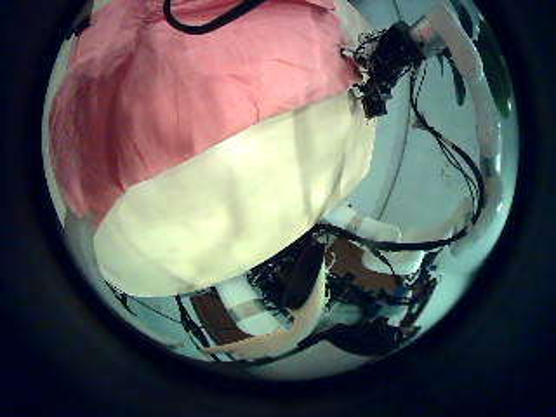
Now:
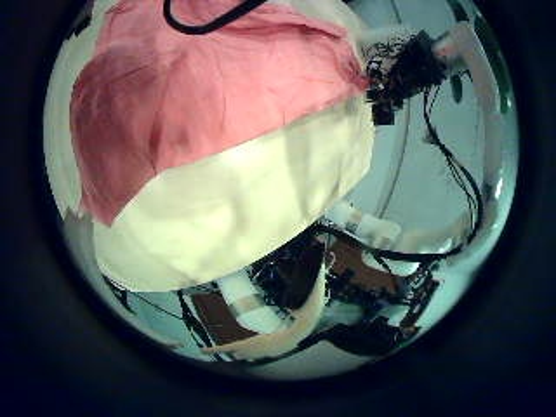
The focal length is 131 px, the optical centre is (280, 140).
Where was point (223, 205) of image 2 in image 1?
[217, 206]
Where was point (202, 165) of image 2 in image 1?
[194, 165]
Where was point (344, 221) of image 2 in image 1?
[344, 224]
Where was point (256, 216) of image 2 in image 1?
[253, 218]
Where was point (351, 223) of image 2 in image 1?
[351, 226]
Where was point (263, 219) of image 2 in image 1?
[260, 221]
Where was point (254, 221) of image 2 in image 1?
[251, 223]
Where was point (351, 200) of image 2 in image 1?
[351, 202]
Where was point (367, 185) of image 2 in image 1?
[366, 184]
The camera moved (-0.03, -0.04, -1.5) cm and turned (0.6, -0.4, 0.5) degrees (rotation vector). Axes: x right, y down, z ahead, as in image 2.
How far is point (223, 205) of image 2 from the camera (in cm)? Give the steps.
In image 1: (217, 206)
Lens distortion: too large to triangulate
Depth ≈ 19.8 cm
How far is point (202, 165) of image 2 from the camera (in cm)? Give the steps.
In image 1: (194, 165)
Lens distortion: too large to triangulate
Depth ≈ 16.9 cm
